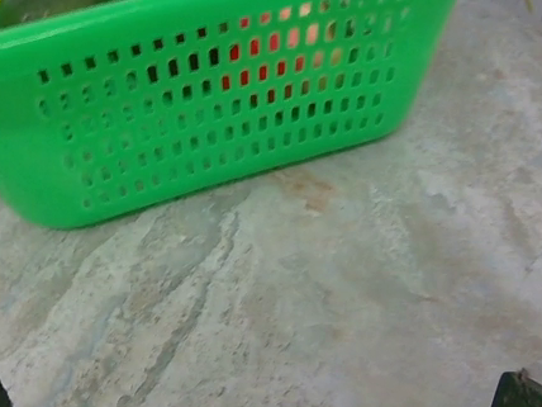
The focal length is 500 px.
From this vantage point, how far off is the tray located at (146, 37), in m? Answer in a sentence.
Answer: The distance from the camera to the tray located at (146, 37) is 0.142 m.
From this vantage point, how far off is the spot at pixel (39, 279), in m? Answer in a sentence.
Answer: The distance from the camera to the spot at pixel (39, 279) is 0.190 m.
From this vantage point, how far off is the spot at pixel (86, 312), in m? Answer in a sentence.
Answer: The distance from the camera to the spot at pixel (86, 312) is 0.177 m.
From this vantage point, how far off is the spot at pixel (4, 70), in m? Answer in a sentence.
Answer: The distance from the camera to the spot at pixel (4, 70) is 0.127 m.
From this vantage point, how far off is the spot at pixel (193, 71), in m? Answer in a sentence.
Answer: The distance from the camera to the spot at pixel (193, 71) is 0.171 m.
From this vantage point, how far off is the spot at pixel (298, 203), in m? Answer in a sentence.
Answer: The distance from the camera to the spot at pixel (298, 203) is 0.218 m.
